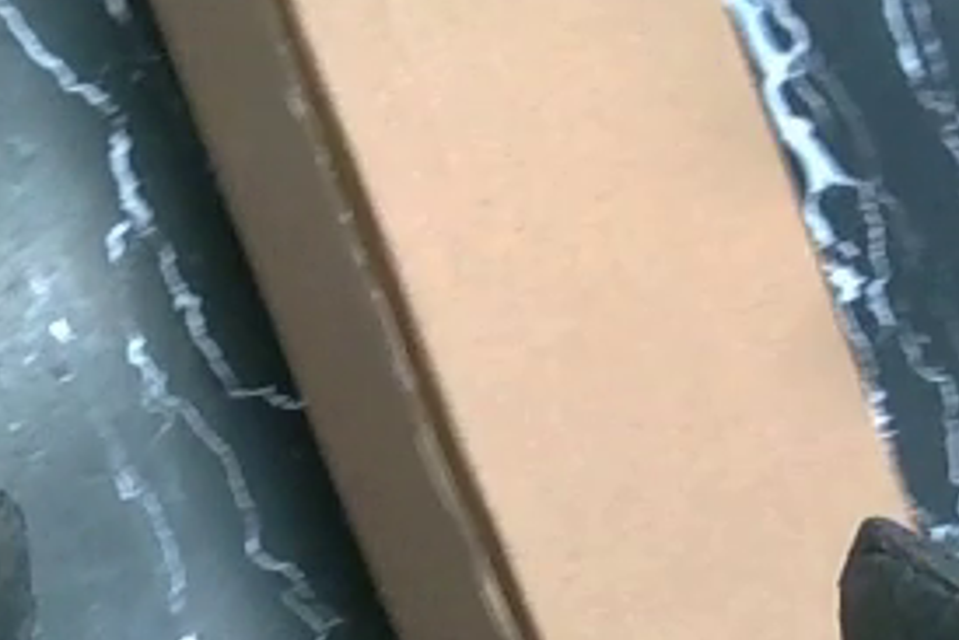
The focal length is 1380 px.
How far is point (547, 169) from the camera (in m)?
0.234
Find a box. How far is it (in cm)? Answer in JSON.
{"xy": [456, 50], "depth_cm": 22.8}
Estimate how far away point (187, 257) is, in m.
0.254
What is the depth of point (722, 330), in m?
0.251
